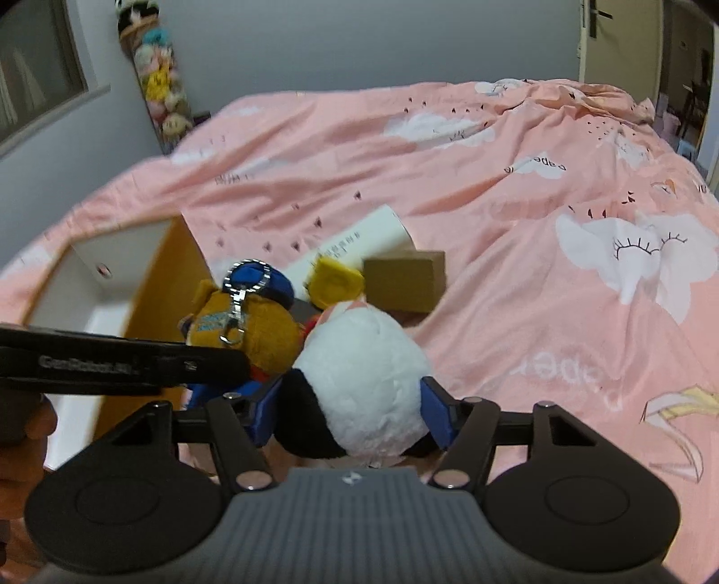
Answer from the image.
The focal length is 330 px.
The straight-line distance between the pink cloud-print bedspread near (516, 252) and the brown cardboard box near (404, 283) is 10.6 centimeters.
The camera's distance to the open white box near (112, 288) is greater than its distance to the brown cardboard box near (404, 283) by 14.8 centimeters.
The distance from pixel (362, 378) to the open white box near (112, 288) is 45.6 centimeters.
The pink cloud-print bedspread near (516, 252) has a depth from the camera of 26.6 centimeters.
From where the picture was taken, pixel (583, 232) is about 25.0 centimeters away.
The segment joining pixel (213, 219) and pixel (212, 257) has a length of 11.3 centimeters.
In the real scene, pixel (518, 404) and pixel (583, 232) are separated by 18.6 centimeters, point to point.
